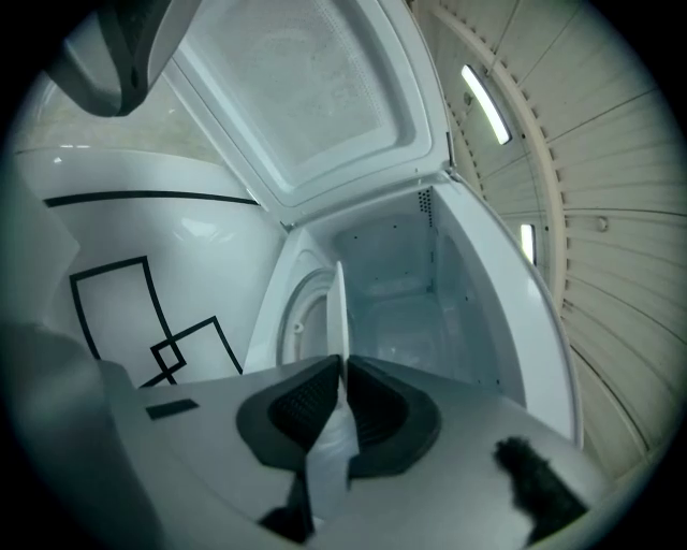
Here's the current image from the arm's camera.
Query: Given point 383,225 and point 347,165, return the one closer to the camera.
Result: Point 347,165, by the look of it.
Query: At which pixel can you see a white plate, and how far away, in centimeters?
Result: 339,305, 12.8 cm
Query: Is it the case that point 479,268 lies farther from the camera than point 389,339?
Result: no
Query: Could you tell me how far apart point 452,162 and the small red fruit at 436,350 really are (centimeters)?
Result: I can't tell, because I don't see any small red fruit.
